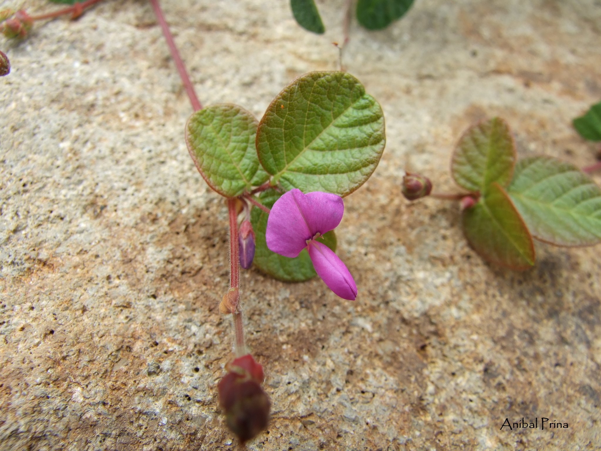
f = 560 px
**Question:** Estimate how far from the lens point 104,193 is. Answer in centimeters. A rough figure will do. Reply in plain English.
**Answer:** Along the camera's viewing axis, point 104,193 is 6 cm out.

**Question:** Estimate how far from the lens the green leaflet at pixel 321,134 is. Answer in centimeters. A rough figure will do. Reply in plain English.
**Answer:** Along the camera's viewing axis, the green leaflet at pixel 321,134 is 6 cm out.

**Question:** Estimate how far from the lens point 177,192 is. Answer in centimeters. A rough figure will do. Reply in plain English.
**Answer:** Along the camera's viewing axis, point 177,192 is 6 cm out.

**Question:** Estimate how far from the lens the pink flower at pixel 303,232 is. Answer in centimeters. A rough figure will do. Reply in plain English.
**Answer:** Along the camera's viewing axis, the pink flower at pixel 303,232 is 5 cm out.

